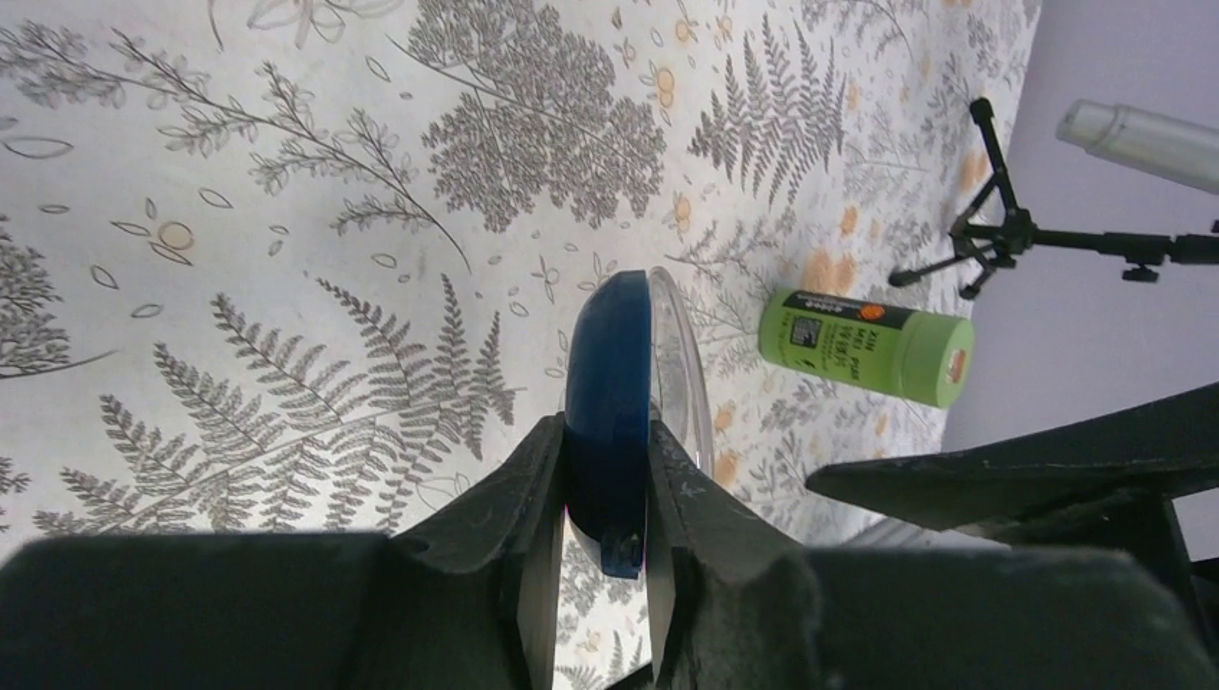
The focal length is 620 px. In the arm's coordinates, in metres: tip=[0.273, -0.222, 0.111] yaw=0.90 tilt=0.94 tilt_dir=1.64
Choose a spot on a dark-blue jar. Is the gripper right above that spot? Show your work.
Dark-blue jar: at (610, 377)
Going straight down, the gripper lands at: (401, 345)
Gap right in the image ≈ -0.015 m (measured in the arm's xy plane; from this camera angle, the point appears right of the landing spot)
Gap up in the image ≈ 0.021 m (measured in the arm's xy plane; from this camera angle, the point appears below the landing spot)
Image right, in the arm's axes = (cos(yaw), sin(yaw)) = (cos(0.90), sin(0.90)) = (0.622, 0.783)
Image up, in the arm's axes = (-sin(yaw), cos(yaw)) = (-0.783, 0.622)
Move = gap right · image right + gap up · image up = -0.015 · (0.622, 0.783) + 0.021 · (-0.783, 0.622) = (-0.026, 0.001) m
New position = tip + move = (0.273, -0.222) + (-0.026, 0.001) = (0.247, -0.221) m
Length of the move = √((-0.026)² + 0.001²) = 0.026 m
Lined up (within 0.02 m)? 0.026 ≥ 0.02, so no
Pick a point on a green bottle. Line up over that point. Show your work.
Green bottle: at (866, 345)
Going straight down, the gripper lands at: (401, 345)
Gap right in the image ≈ 0.231 m
Gap up in the image ≈ -0.034 m
Image right, in the arm's axes = (cos(yaw), sin(yaw)) = (cos(0.90), sin(0.90)) = (0.622, 0.783)
Image up, in the arm's axes = (-sin(yaw), cos(yaw)) = (-0.783, 0.622)
Move = gap right · image right + gap up · image up = 0.231 · (0.622, 0.783) + (-0.034) · (-0.783, 0.622) = (0.170, 0.160) m
New position = tip + move = (0.273, -0.222) + (0.170, 0.160) = (0.443, -0.062) m
Length of the move = √(0.170² + 0.160²) = 0.233 m
Lined up before moving (within 0.02 m)? 0.233 ≥ 0.02, so no
